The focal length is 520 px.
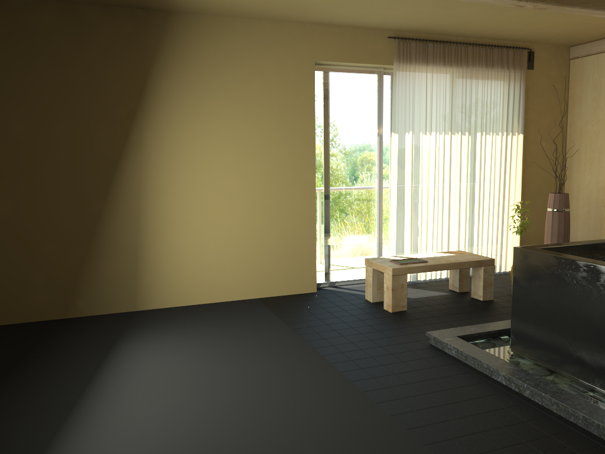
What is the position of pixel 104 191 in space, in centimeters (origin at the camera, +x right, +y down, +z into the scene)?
(-172, -24, 457)

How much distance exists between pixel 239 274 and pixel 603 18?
426 cm

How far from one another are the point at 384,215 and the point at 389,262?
1.05m

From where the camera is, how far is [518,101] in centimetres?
601

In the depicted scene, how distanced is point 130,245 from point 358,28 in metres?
3.06

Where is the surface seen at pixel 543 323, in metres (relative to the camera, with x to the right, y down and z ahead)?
(1.52, 0.66, 3.31)

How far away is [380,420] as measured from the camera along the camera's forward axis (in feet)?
8.90

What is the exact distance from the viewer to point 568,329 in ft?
10.3

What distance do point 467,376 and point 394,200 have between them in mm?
2584

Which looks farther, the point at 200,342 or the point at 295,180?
the point at 295,180

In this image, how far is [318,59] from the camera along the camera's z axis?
16.9ft

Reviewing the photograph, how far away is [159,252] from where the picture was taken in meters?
4.79

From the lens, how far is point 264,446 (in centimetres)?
248

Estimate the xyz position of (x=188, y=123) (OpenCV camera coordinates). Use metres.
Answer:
(-1.03, -0.87, 4.76)

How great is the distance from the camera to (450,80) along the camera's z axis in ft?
18.6

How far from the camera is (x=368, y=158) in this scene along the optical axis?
564 centimetres

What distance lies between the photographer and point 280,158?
16.8 ft

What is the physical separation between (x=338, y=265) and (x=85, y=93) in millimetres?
2960

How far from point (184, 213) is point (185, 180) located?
30 cm

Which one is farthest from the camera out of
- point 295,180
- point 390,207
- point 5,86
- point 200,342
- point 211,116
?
point 390,207

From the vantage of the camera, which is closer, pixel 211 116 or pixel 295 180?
pixel 211 116

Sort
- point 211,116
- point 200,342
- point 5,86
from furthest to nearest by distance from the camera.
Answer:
point 211,116 > point 5,86 > point 200,342

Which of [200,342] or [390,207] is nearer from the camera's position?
[200,342]
